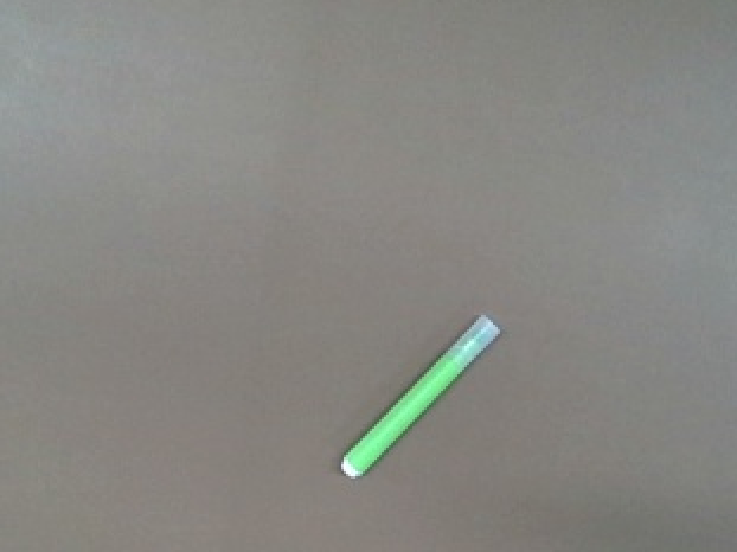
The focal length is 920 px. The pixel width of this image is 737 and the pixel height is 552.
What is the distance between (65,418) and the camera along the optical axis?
0.578m

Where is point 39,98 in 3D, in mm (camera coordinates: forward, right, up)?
(569, -206, 111)

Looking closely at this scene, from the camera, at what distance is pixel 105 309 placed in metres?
0.576

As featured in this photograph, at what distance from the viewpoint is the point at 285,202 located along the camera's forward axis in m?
0.579

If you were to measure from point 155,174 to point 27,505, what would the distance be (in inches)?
9.20

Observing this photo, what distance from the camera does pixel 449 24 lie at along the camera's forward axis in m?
0.580

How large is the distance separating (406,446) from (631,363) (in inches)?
5.98

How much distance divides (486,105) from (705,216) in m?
0.152

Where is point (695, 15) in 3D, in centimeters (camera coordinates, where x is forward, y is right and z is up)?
(58.7, 19.5, 15.6)

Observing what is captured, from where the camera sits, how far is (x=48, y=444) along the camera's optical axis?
578 millimetres

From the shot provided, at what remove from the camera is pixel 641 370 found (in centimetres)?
59.5

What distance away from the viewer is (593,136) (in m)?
0.587

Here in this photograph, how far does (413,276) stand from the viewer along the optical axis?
58.5 cm

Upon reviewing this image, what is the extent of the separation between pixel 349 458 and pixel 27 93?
306 mm

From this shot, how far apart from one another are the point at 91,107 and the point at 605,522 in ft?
1.384

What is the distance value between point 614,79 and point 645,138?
4.1cm

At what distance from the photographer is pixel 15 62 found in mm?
567

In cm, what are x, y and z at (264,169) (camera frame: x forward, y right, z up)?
(57.8, -6.6, 6.6)
